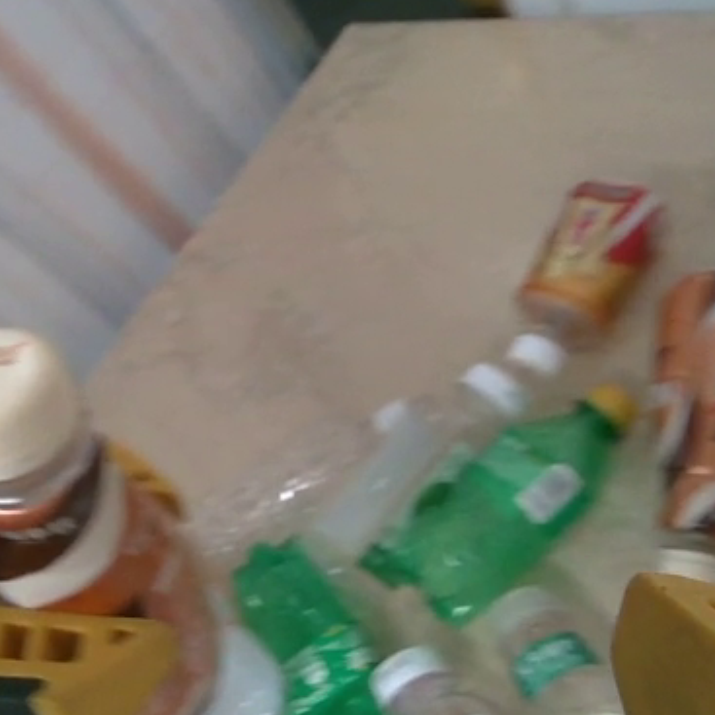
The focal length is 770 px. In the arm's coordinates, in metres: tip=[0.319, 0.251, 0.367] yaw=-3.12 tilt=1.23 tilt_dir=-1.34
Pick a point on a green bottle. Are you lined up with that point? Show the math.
Green bottle: pixel (482, 526)
Spot straight below the gripper: below the picture
Gap right in the picture ≈ -0.052 m
Gap up in the picture ≈ 0.147 m
Picture right, in the arm's axes = (cos(yaw), sin(yaw)) = (cos(-3.12), sin(-3.12)) = (-1.000, -0.022)
Picture up, in the arm's axes = (-sin(yaw), cos(yaw)) = (0.022, -1.000)
Move = gap right * picture right + gap up * picture up = -0.052 * (-1.000, -0.022) + 0.147 * (0.022, -1.000) = (0.055, -0.146) m
Goal = tip + move = (0.319, 0.251) + (0.055, -0.146) = (0.374, 0.105) m
Length of the move = sqrt(0.055^2 + (-0.146)^2) = 0.156 m
Lined up (within 0.02 m)? 0.156 >= 0.02, so no
